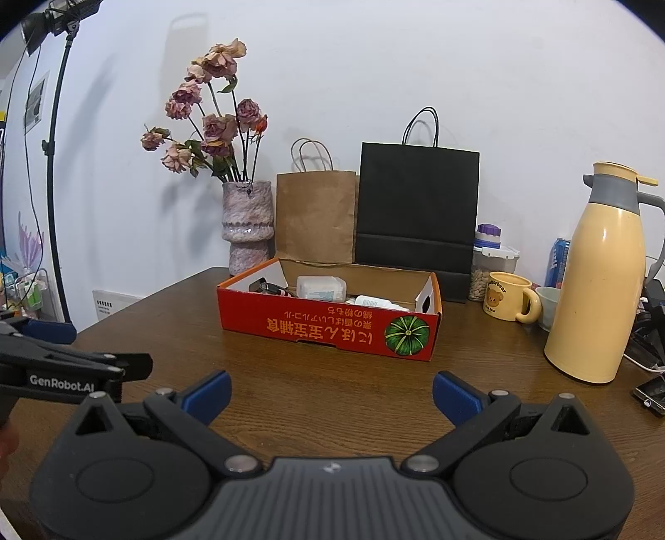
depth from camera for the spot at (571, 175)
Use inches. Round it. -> 23 inches
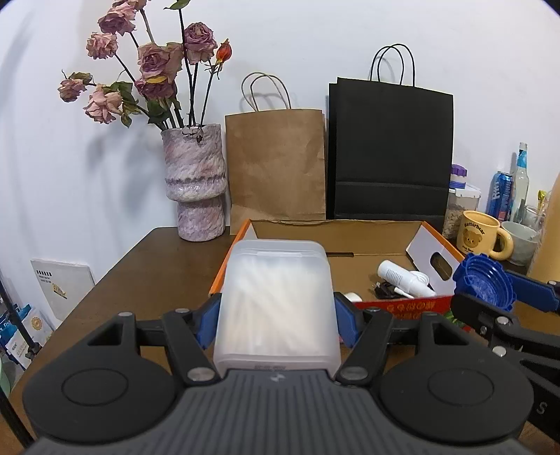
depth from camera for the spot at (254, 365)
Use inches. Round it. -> 4 inches
